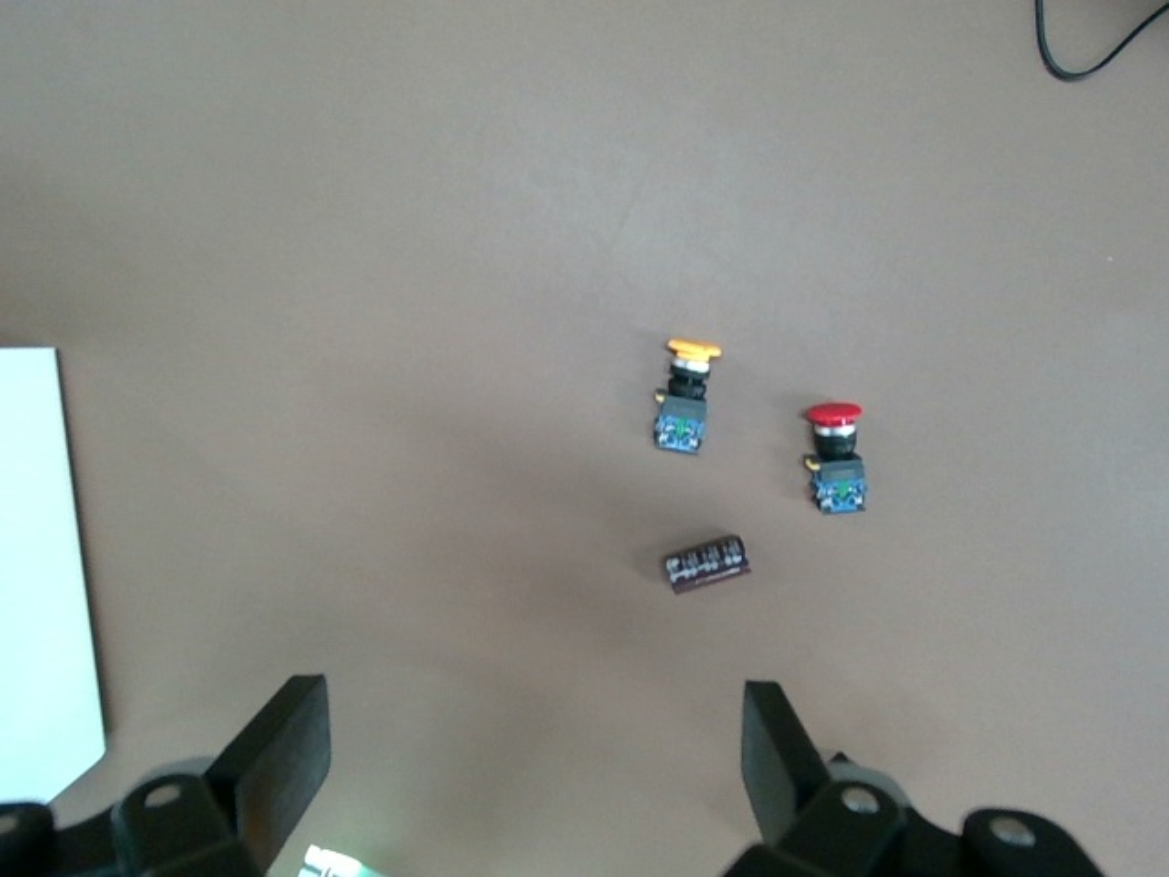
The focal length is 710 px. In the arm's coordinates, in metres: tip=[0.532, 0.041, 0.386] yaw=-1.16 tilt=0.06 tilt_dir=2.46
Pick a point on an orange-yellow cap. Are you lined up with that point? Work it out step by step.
Orange-yellow cap: pixel (685, 391)
Spot straight below the gripper: (598, 446)
Offset right in the picture ≈ 0.064 m
Offset up in the picture ≈ 0.044 m
Picture right, in the arm's axes = (cos(yaw), sin(yaw)) = (cos(-1.16), sin(-1.16)) = (0.399, -0.917)
Picture up, in the arm's axes = (-sin(yaw), cos(yaw)) = (0.917, 0.399)
Move = offset right * picture right + offset up * picture up = 0.064 * (0.399, -0.917) + 0.044 * (0.917, 0.399) = (0.066, -0.041) m
Target = tip + move = (0.532, 0.041) + (0.066, -0.041) = (0.598, 0.000) m
Distance to move = sqrt(0.066^2 + (-0.041)^2) = 0.078 m
Lined up (within 0.02 m)? 0.078 >= 0.02, so no
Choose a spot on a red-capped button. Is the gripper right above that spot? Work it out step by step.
Red-capped button: pixel (839, 459)
Spot straight below the gripper: (598, 446)
Offset right in the picture ≈ 0.175 m
Offset up in the picture ≈ -0.006 m
Picture right, in the arm's axes = (cos(yaw), sin(yaw)) = (cos(-1.16), sin(-1.16)) = (0.399, -0.917)
Picture up, in the arm's axes = (-sin(yaw), cos(yaw)) = (0.917, 0.399)
Move = offset right * picture right + offset up * picture up = 0.175 * (0.399, -0.917) + (-0.006) * (0.917, 0.399) = (0.064, -0.163) m
Target = tip + move = (0.532, 0.041) + (0.064, -0.163) = (0.596, -0.122) m
Distance to move = sqrt(0.064^2 + (-0.163)^2) = 0.175 m
Lined up (within 0.02 m)? 0.175 >= 0.02, so no
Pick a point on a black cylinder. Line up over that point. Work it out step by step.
Black cylinder: pixel (707, 565)
Spot straight below the gripper: (598, 446)
Offset right in the picture ≈ 0.083 m
Offset up in the picture ≈ -0.088 m
Picture right, in the arm's axes = (cos(yaw), sin(yaw)) = (cos(-1.16), sin(-1.16)) = (0.399, -0.917)
Picture up, in the arm's axes = (-sin(yaw), cos(yaw)) = (0.917, 0.399)
Move = offset right * picture right + offset up * picture up = 0.083 * (0.399, -0.917) + (-0.088) * (0.917, 0.399) = (-0.048, -0.111) m
Target = tip + move = (0.532, 0.041) + (-0.048, -0.111) = (0.484, -0.070) m
Distance to move = sqrt((-0.048)^2 + (-0.111)^2) = 0.121 m
Lined up before the move (within 0.02 m)? 0.121 >= 0.02, so no
